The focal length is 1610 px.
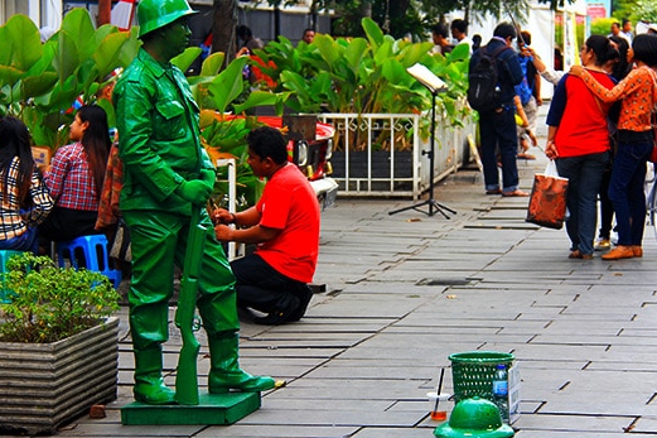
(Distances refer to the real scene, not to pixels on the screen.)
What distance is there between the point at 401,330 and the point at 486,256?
3520 mm

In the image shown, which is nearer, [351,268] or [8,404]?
[8,404]

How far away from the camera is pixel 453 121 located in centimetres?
1865

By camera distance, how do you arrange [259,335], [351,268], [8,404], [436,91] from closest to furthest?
1. [8,404]
2. [259,335]
3. [351,268]
4. [436,91]

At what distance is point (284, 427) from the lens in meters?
7.02

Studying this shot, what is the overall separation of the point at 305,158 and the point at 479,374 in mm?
6273

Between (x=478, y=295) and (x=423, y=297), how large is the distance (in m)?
0.38

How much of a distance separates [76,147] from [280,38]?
770cm

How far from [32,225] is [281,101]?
9.64 ft

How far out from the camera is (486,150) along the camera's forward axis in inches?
688

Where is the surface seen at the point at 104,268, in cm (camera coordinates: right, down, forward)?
(-143, 31, 1027)

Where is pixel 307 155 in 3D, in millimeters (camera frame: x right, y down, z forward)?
(-176, -517, 13190)

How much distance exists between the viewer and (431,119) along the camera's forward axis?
16.8 metres

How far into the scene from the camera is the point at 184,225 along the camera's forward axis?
23.7 ft

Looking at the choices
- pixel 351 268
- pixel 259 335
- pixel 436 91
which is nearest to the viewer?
pixel 259 335

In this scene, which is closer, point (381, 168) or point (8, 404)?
point (8, 404)

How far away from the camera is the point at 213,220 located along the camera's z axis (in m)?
9.71

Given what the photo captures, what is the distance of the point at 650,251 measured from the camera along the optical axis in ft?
42.8

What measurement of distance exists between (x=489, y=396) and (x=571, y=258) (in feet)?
19.8

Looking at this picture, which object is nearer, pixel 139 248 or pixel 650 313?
pixel 139 248

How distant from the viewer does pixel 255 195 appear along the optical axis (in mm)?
11454

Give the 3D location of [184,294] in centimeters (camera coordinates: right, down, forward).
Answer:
(-64, 34, 714)

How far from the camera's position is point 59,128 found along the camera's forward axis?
11285 millimetres
